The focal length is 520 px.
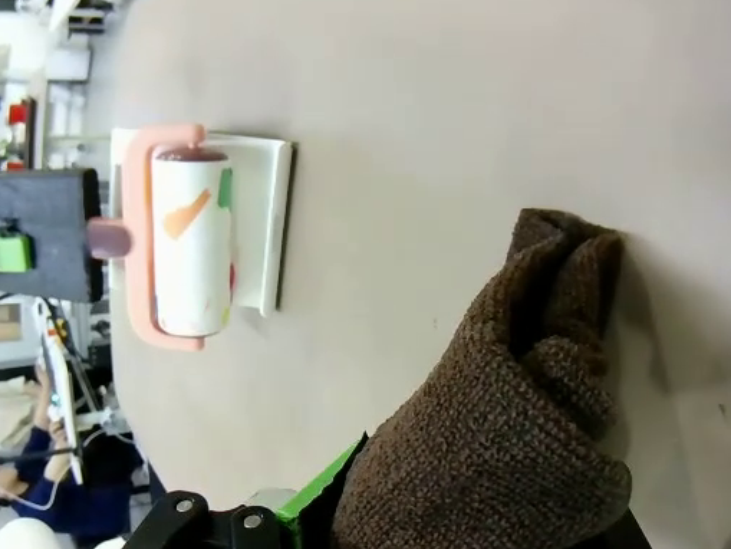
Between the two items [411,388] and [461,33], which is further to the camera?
[411,388]

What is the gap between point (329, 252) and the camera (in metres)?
0.283

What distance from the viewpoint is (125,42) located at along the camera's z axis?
0.608m

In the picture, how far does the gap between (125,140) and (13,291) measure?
0.429 ft

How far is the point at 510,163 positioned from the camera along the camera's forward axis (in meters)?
0.192

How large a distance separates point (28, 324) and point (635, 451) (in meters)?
2.986

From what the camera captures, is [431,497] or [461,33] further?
[461,33]

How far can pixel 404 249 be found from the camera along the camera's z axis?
24.0cm

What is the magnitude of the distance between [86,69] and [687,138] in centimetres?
578.1

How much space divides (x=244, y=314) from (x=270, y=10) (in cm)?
21.2

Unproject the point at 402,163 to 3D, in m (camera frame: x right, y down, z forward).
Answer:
(0.017, -0.051, 0.237)

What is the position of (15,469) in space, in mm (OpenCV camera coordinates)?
(-1842, 1005, 2193)

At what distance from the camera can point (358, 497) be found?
0.093m

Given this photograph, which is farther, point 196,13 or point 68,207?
point 196,13

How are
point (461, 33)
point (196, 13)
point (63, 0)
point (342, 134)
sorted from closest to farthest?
1. point (461, 33)
2. point (342, 134)
3. point (196, 13)
4. point (63, 0)

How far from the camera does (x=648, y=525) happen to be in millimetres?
150

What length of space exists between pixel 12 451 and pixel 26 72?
406.5 cm

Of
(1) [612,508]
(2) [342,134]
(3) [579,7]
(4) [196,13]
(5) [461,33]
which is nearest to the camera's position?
(1) [612,508]

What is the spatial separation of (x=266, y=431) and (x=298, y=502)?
0.263 meters

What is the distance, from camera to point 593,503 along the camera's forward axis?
75mm

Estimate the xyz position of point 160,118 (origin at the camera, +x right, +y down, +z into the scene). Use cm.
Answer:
(-20.8, -16.1, 49.4)

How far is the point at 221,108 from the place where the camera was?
37.8 cm

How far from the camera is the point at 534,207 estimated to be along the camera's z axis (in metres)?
0.185
